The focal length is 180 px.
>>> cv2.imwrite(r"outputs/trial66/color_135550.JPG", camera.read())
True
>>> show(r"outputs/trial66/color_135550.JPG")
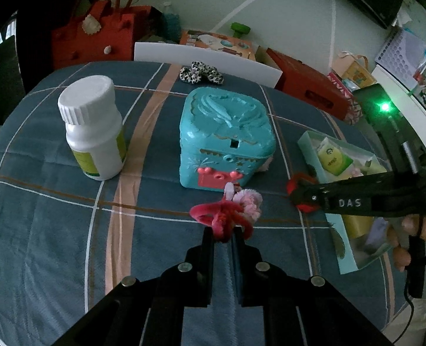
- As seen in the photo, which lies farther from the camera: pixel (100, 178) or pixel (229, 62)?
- Pixel (229, 62), it's more distant.
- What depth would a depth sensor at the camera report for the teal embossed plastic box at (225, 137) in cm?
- Depth: 13.2 cm.
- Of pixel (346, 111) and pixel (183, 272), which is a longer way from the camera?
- Pixel (346, 111).
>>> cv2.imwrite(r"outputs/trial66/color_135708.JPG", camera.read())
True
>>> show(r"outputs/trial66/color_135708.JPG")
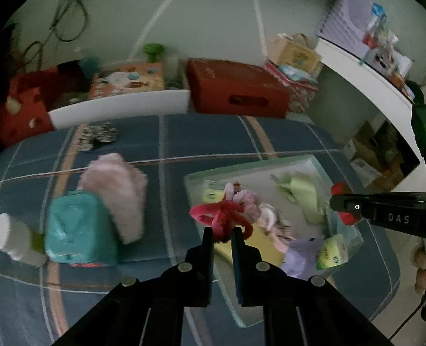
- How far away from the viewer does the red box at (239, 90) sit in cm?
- Maybe 52.4 cm.
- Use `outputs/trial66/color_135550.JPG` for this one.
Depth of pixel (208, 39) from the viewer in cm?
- Close to 46.0 cm.
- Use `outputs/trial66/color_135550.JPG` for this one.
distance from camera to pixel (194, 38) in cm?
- 44.8 cm from the camera.
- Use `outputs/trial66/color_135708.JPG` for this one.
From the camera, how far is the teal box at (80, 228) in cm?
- It's 14.6 cm away.
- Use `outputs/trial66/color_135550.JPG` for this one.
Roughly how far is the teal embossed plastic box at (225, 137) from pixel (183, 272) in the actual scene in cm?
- Straight line: 9.5 cm.
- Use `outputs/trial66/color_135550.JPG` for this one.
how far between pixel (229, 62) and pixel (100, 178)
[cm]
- About 41.2 cm.
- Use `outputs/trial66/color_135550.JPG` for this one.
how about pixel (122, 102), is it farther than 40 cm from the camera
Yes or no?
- no
